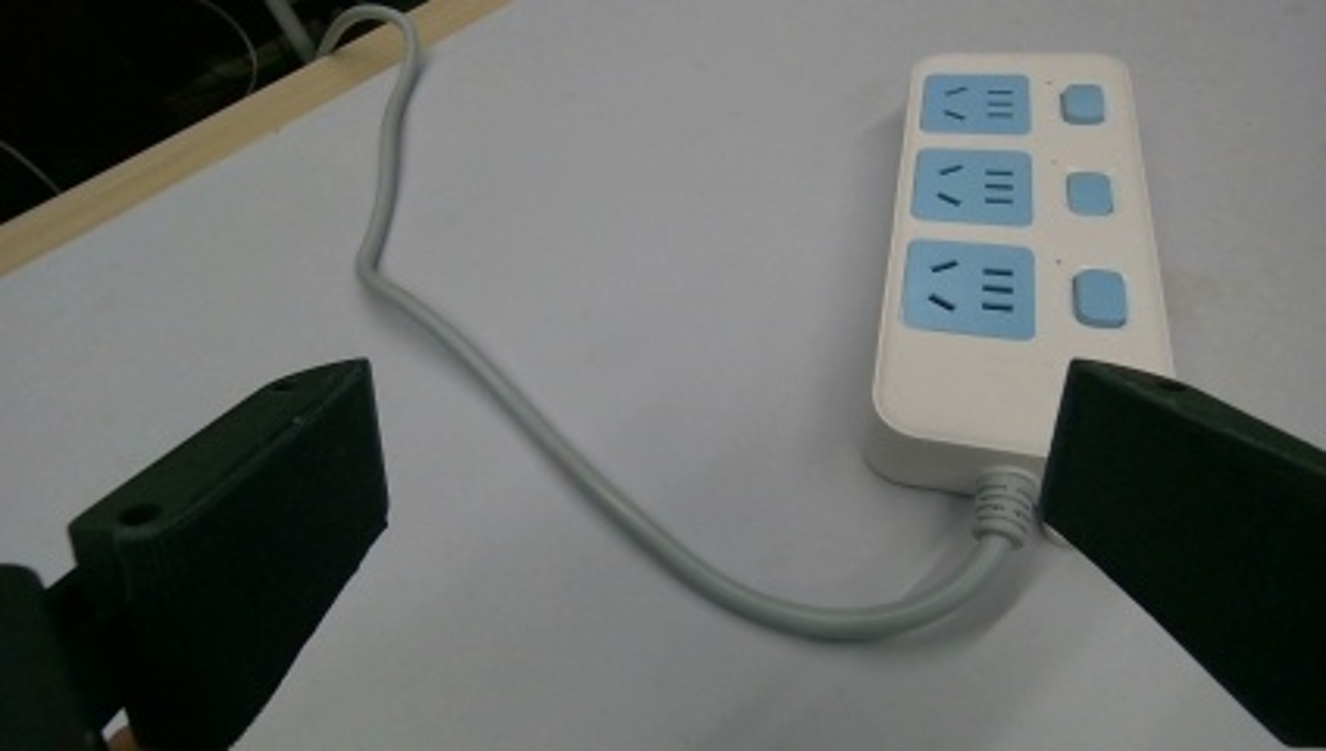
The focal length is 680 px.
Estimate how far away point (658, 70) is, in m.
0.325
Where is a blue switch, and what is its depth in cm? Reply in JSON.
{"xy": [1099, 286], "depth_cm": 18.1}
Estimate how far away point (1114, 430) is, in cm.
8.2
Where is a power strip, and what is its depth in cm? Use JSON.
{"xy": [1024, 273], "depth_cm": 18.9}
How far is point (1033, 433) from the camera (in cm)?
16.4
